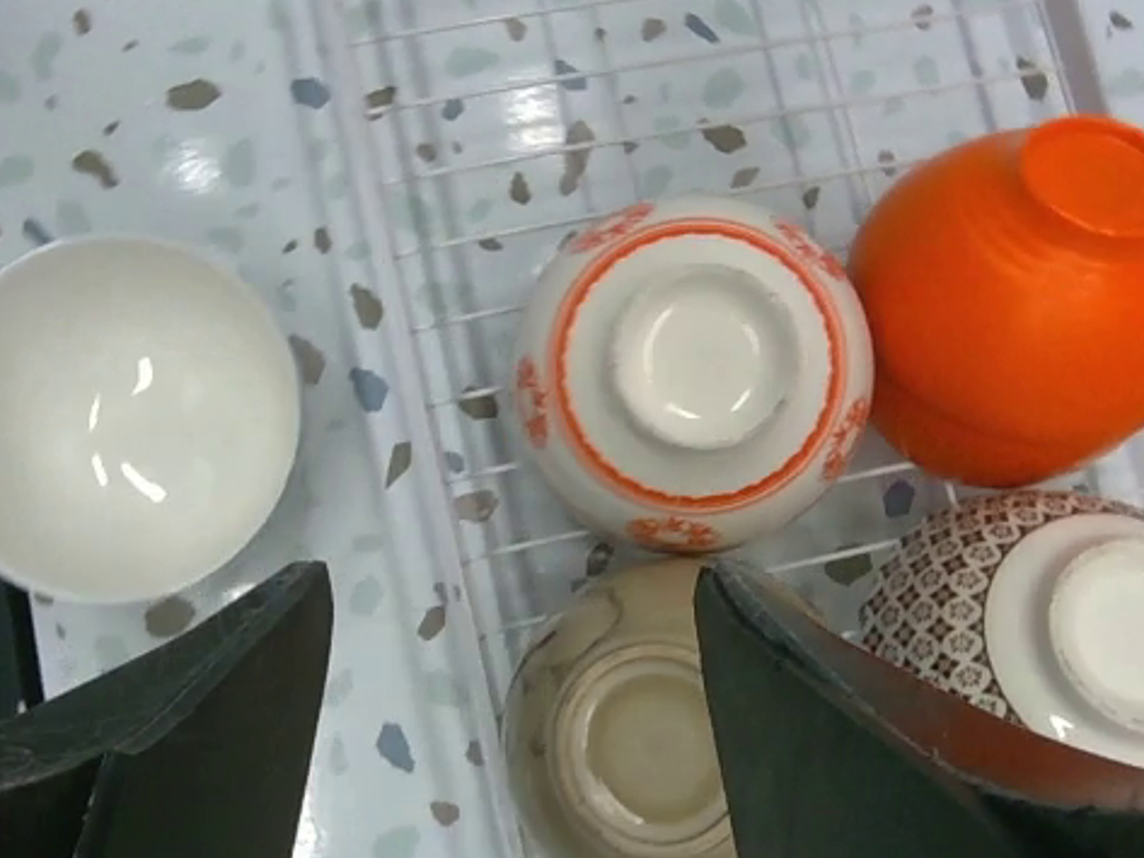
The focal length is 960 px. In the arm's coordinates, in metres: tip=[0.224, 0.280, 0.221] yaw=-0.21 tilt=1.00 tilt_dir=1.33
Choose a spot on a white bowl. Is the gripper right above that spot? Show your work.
White bowl: at (107, 407)
Spot straight below the gripper: (483, 589)
Offset right in the image ≈ -0.142 m
Offset up in the image ≈ 0.067 m
Image right, in the arm's axes = (cos(yaw), sin(yaw)) = (cos(-0.21), sin(-0.21)) = (0.978, -0.208)
Image up, in the arm's axes = (-sin(yaw), cos(yaw)) = (0.208, 0.978)
Move = offset right × image right + offset up × image up = -0.142 × (0.978, -0.208) + 0.067 × (0.208, 0.978) = (-0.125, 0.095) m
New position = tip + move = (0.224, 0.280) + (-0.125, 0.095) = (0.099, 0.375) m
Distance to move = √((-0.125)² + 0.095²) = 0.157 m
Lined up (within 0.02 m)? 0.157 ≥ 0.02, so no
